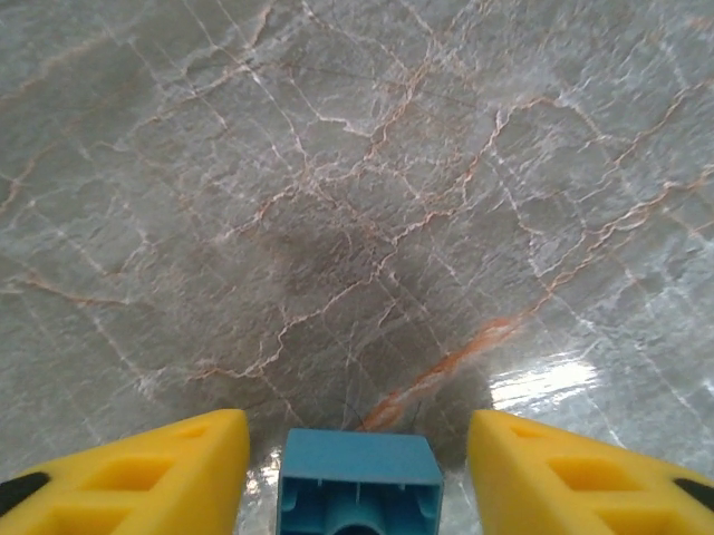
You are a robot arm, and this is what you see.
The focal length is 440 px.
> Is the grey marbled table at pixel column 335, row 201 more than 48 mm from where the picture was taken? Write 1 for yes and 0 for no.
1
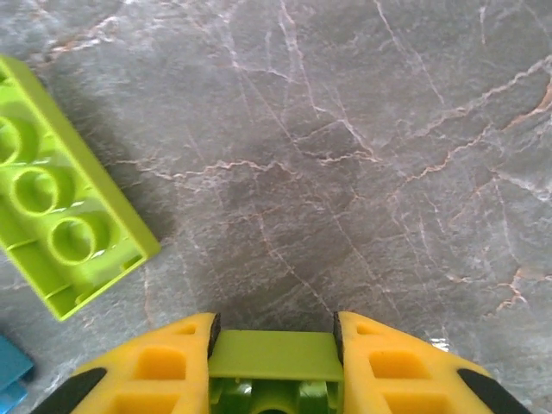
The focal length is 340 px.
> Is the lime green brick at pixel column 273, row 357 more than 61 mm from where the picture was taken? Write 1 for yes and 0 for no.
1
